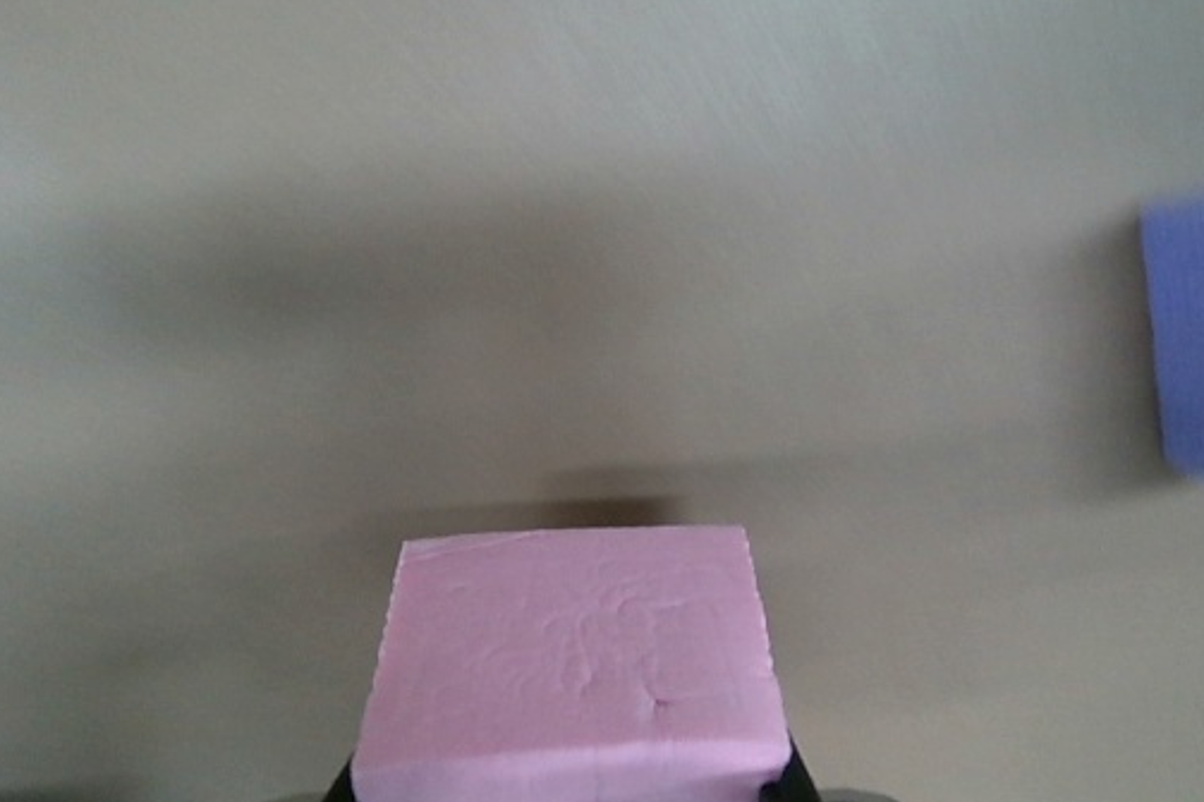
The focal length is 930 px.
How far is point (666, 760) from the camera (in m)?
0.12
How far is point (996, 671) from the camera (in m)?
0.22
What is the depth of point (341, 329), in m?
0.18
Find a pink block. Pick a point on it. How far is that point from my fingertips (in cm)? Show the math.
Where the fingertips would meet: pixel (581, 738), depth ≈ 16.4 cm
Pink block: pixel (575, 726), depth ≈ 12.3 cm
Forward = object depth − fingertip depth = 12.3 − 16.4 = -4.1 cm
Right of the fingertips ≈ 0.2 cm
Down from the fingertips ≈ -1.6 cm
Straight-line distance = √(forward² + right² + down²) = √((-4.1)² + 0.2² + (-1.6)²) = 4.4 cm
